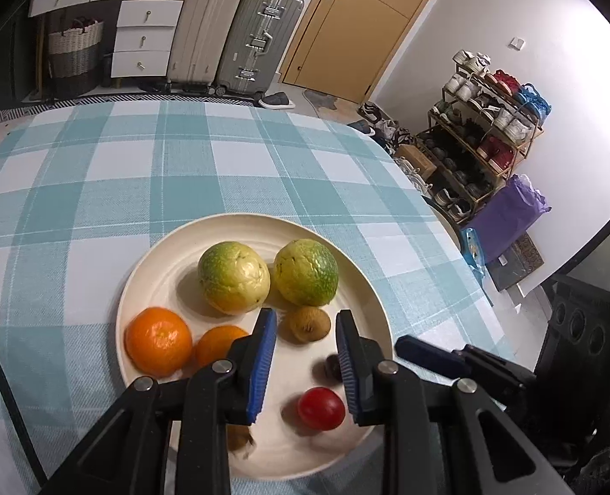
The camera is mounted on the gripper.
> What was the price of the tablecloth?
The photo cannot show that.
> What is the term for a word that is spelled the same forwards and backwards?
Such a word is called a palindrome.
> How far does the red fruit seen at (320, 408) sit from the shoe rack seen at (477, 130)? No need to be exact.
about 69 inches
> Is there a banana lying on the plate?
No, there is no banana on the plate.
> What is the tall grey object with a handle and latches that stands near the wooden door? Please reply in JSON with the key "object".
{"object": "suitcase"}
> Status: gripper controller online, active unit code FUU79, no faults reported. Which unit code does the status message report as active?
Unit code FUU79.
